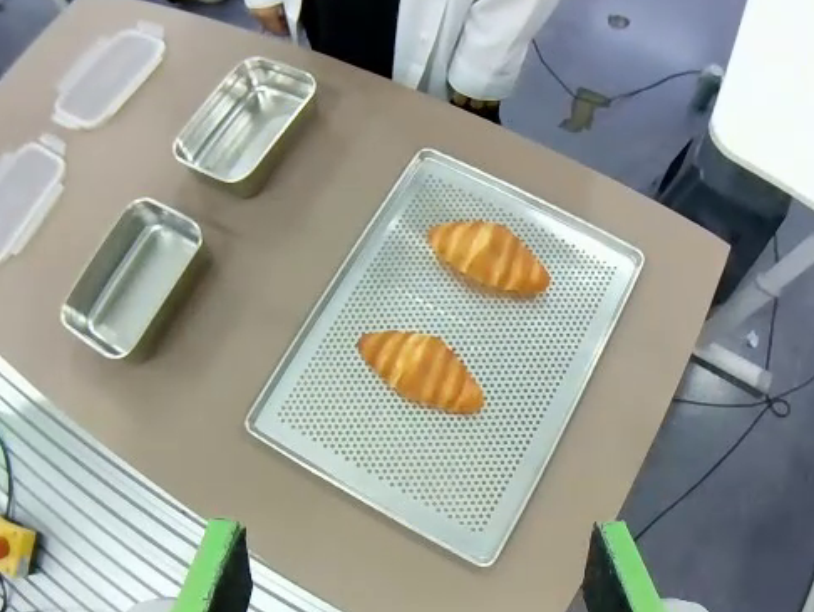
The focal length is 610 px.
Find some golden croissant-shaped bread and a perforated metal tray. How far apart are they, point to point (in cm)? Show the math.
Golden croissant-shaped bread: pixel (416, 364), depth ≈ 61.8 cm
Perforated metal tray: pixel (449, 477), depth ≈ 63.5 cm
Offset in the image plane ≈ 12.4 cm
Depth offset = 63.5 - 61.8 = 1.7 cm
Distance = √(offset in the image plane² + depth offset²) = √(12.4² + 1.7²) = 12.5 cm
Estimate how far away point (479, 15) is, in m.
0.70
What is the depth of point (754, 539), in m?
1.42
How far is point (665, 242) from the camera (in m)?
0.70
